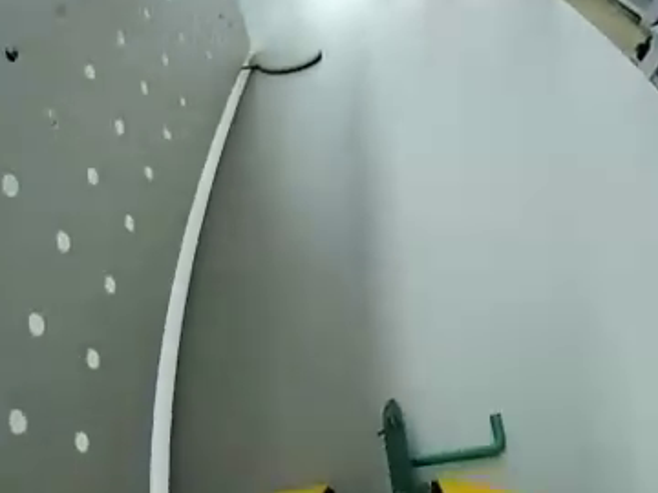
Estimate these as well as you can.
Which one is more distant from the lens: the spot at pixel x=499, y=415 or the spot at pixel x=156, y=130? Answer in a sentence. The spot at pixel x=156, y=130 is further away.
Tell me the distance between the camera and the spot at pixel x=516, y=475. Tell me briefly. Estimated at 10.6 centimeters.
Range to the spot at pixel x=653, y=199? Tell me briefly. 16.9 centimeters, roughly.
